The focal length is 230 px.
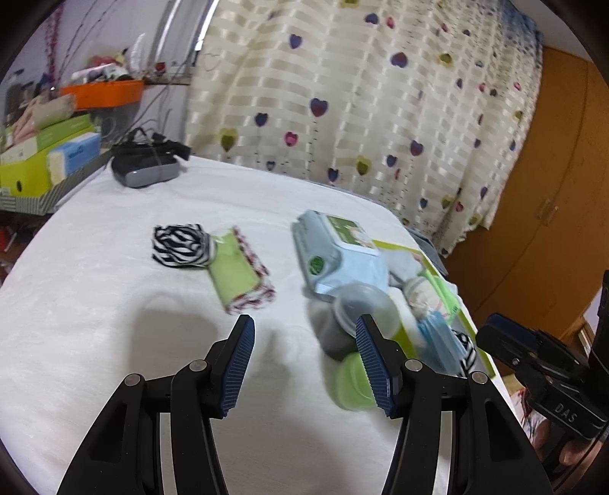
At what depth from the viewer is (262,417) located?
159 mm

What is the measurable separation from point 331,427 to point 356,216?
445 mm

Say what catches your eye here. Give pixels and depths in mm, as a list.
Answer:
- black-and-white zebra-striped rolled sock (179,245): 225 mm

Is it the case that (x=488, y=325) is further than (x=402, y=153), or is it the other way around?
(x=402, y=153)

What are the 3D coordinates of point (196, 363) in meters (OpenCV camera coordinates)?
(-0.041, 0.040, 0.076)

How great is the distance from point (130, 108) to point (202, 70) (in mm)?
324

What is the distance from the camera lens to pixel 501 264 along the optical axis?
778mm

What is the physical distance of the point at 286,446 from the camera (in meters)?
0.144

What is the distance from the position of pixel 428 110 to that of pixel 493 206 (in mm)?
549

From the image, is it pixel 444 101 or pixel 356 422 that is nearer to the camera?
pixel 356 422

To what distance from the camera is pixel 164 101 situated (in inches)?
21.34

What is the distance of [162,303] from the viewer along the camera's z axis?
0.207m

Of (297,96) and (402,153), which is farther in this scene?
(402,153)

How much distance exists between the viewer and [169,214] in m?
0.314

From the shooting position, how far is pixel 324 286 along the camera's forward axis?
0.257 meters

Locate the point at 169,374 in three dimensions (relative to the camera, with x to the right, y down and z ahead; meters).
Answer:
(-0.114, 0.098, 0.157)

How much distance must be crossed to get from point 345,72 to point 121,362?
807 millimetres

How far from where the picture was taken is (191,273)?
0.823 ft
